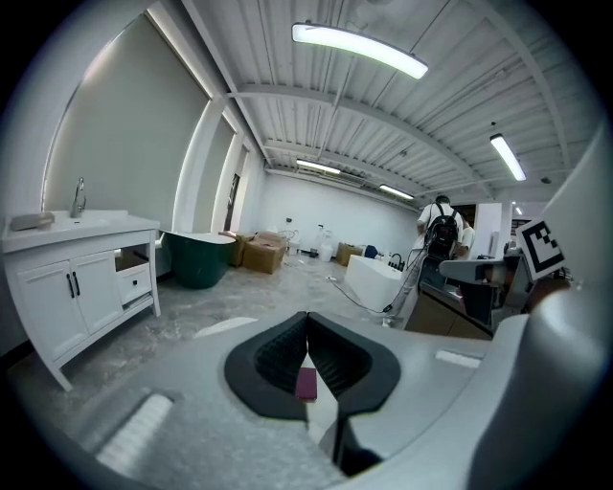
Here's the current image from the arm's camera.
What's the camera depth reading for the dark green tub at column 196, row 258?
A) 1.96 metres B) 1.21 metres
B)

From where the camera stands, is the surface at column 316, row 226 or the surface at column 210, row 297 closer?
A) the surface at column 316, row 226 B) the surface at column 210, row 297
B)

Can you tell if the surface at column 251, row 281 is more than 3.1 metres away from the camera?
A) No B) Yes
A)

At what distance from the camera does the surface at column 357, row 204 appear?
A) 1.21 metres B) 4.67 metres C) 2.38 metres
B)

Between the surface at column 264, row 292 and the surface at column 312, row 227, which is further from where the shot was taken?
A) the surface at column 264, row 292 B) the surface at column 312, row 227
B)

